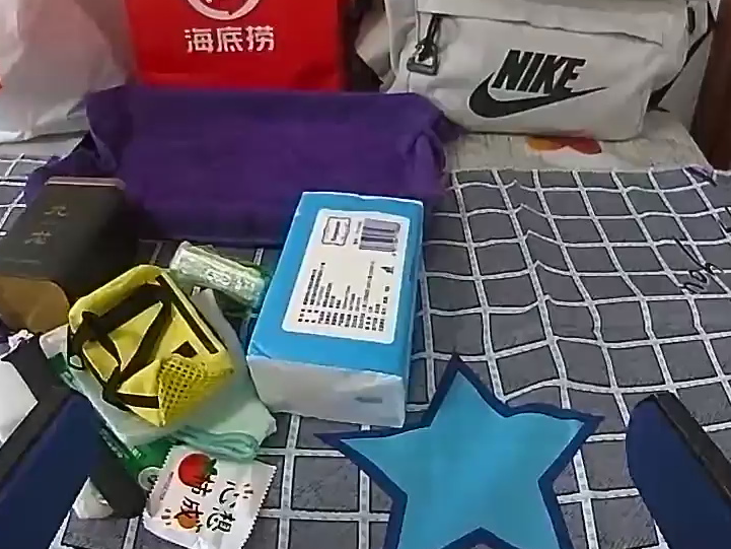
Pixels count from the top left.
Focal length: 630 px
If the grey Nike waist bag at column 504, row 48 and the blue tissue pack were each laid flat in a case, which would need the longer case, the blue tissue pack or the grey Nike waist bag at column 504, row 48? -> the grey Nike waist bag
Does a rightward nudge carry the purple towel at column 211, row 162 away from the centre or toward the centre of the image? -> toward the centre
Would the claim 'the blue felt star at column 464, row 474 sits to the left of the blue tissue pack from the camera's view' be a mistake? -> yes
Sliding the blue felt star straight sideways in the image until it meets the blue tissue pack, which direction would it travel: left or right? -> left
